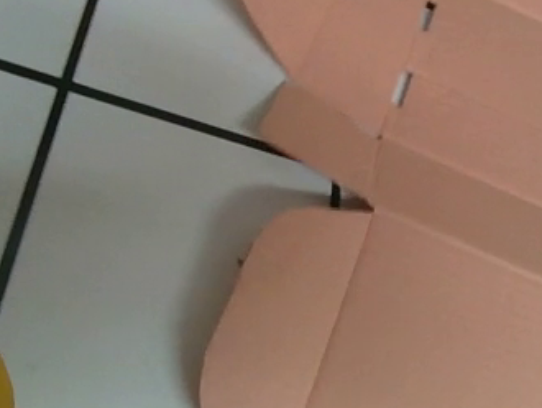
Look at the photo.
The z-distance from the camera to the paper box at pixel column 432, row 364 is 8.9 in.
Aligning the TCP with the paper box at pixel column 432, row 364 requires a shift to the right.
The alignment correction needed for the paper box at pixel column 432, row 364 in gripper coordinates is 1.4 in right and 3.8 in down.
